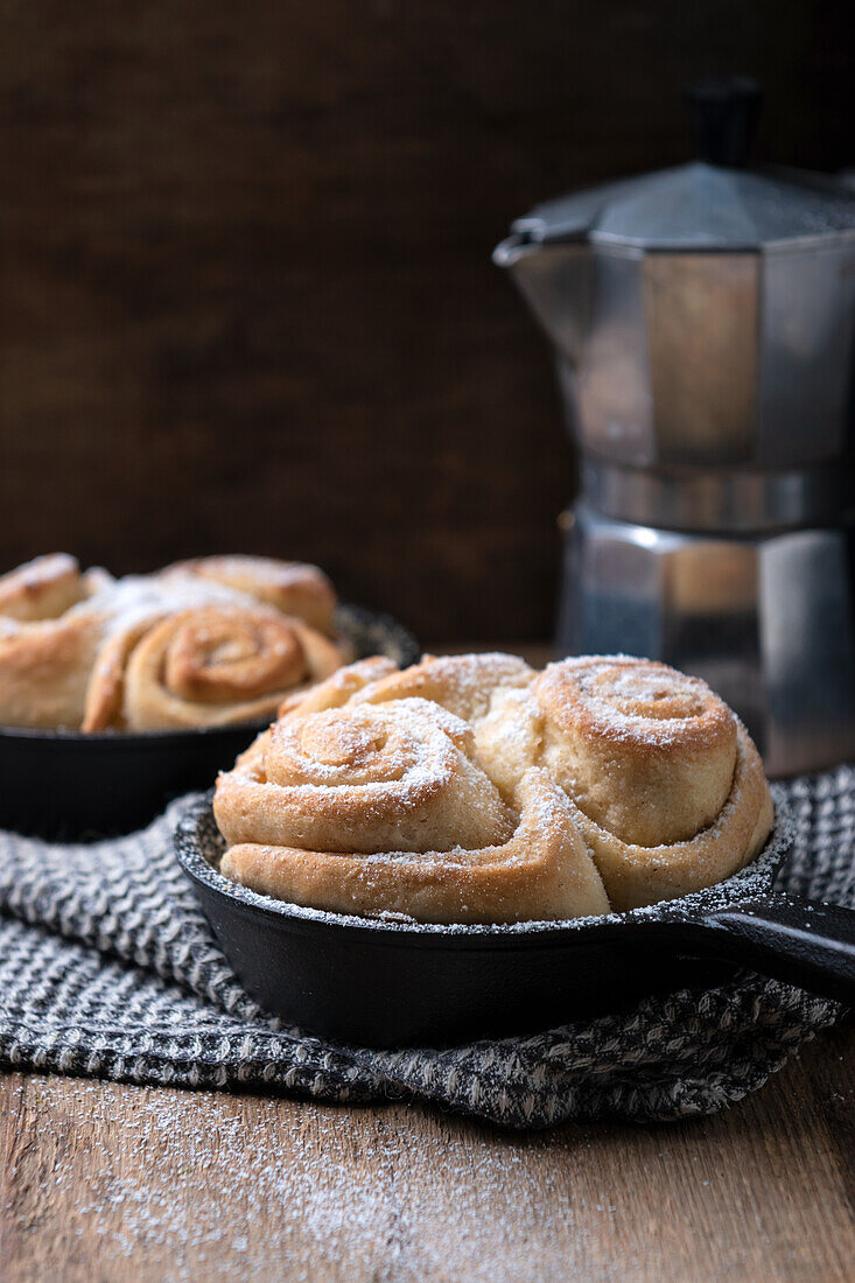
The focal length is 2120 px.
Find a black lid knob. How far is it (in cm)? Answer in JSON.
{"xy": [724, 118], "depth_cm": 70.3}
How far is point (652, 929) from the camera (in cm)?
51.7
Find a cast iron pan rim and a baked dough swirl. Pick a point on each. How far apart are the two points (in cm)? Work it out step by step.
Cast iron pan rim: pixel (477, 933), depth ≈ 51.4 cm
Baked dough swirl: pixel (499, 794), depth ≈ 56.1 cm
Offset across the image ≈ 3.1 cm
Depth offset = 56.1 − 51.4 = 4.7 cm
Distance = √(offset across the image² + depth offset²) = √(3.1² + 4.7²) = 5.6 cm
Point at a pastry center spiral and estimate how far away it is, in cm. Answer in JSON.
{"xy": [352, 749], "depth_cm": 55.4}
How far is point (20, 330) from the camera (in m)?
0.88
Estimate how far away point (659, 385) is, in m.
0.70
